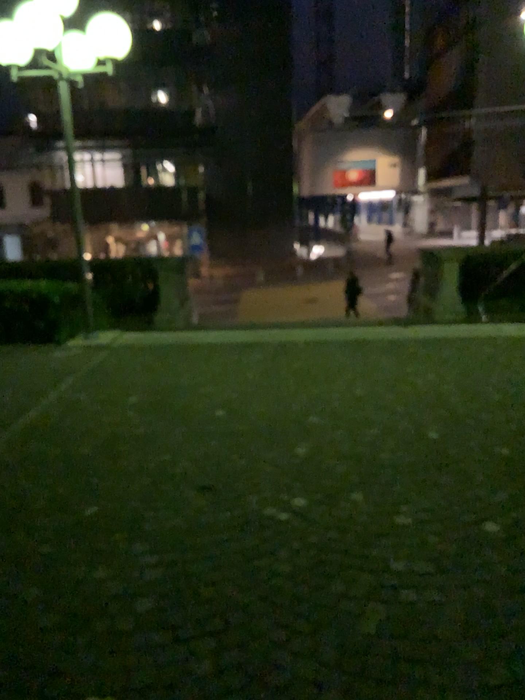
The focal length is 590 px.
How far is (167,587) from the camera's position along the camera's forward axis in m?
2.50

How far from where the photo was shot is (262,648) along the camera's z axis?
6.97ft

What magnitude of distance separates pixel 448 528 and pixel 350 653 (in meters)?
1.03

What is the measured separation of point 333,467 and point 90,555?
1.54 m

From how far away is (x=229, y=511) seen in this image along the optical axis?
123 inches

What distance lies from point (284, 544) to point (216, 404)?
7.39 ft

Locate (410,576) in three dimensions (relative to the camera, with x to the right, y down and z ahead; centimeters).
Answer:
(63, 99, 251)

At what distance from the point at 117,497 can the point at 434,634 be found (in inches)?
72.7

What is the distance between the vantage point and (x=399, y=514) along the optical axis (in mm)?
3041

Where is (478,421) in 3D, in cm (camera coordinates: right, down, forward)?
(159, 58, 434)

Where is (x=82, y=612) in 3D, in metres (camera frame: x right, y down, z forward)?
(-0.71, 1.08, 2.37)

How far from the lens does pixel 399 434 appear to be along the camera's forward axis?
4.14m

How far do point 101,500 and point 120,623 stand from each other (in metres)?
1.07

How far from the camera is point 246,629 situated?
2227 mm

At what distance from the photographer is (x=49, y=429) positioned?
4422mm

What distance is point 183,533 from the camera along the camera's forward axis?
292 centimetres

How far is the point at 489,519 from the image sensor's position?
9.72 feet
